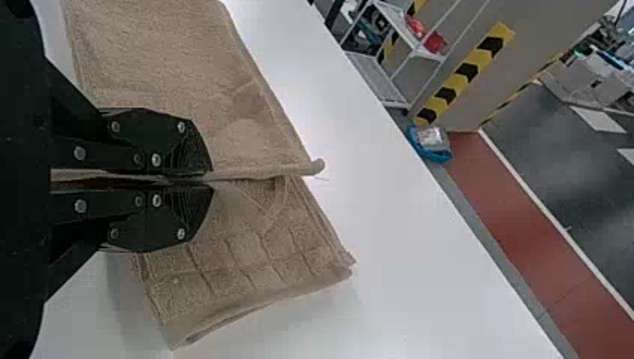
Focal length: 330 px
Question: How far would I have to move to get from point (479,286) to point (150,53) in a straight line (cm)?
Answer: 43.4

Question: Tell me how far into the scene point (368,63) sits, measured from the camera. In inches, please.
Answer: 95.3

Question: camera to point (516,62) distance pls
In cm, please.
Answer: 209.8

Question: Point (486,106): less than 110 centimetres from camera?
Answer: No.

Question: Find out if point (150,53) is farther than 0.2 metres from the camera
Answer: Yes.

